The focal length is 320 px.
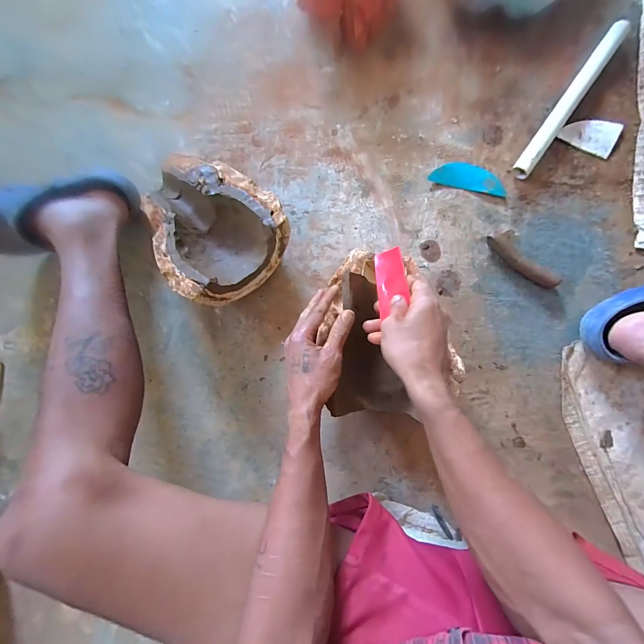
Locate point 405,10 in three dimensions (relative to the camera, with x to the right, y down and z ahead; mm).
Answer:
(135, -507, 525)

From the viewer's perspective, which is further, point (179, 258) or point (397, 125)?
point (397, 125)

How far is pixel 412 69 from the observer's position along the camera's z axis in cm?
52.8

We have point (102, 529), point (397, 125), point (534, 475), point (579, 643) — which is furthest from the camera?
point (397, 125)

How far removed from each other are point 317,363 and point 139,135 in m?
0.536

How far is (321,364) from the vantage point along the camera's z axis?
1.255ft

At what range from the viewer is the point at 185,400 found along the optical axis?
1.785 feet

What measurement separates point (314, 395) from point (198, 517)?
18.3 cm

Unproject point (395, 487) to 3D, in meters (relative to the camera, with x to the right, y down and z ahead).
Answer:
(0.112, 0.254, 0.495)

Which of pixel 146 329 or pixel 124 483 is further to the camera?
pixel 146 329

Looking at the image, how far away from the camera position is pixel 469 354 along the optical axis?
49.8cm

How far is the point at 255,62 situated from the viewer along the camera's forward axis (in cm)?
56.0

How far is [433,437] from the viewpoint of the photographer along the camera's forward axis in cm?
31.7

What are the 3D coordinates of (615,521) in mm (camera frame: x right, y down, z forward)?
(415, 282, 457)

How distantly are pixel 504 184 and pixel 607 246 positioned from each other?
176 mm

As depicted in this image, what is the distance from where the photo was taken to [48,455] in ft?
1.068

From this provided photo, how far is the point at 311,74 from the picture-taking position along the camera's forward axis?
0.542 metres

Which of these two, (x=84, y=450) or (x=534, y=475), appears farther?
(x=534, y=475)

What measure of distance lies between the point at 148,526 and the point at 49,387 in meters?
0.200

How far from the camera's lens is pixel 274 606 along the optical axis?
0.301m

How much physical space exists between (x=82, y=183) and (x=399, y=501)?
66.9cm

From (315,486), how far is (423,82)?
62.2cm

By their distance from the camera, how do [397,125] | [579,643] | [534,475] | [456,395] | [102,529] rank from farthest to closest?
[397,125] → [534,475] → [456,395] → [102,529] → [579,643]
